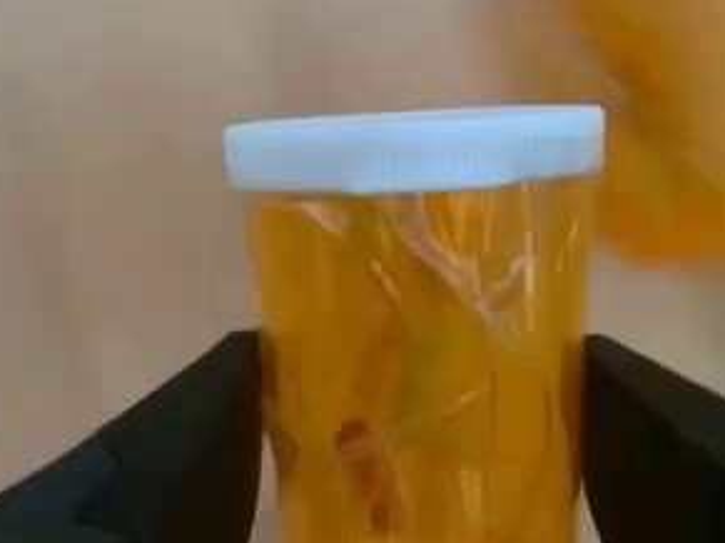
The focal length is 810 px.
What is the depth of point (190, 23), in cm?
15.9
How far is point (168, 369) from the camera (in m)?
0.169
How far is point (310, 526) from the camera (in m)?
0.099
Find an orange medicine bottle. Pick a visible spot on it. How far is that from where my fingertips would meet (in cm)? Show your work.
Where the fingertips would meet: pixel (417, 381), depth ≈ 10.9 cm
Orange medicine bottle: pixel (417, 417), depth ≈ 9.0 cm
Forward = object depth − fingertip depth = 9.0 − 10.9 = -1.9 cm
Right of the fingertips ≈ -0.2 cm
Down from the fingertips ≈ 0.1 cm
Straight-line distance = √(forward² + right² + down²) = √((-1.9)² + (-0.2)² + 0.1²) = 1.9 cm
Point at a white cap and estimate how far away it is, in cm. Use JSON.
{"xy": [417, 150], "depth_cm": 8.6}
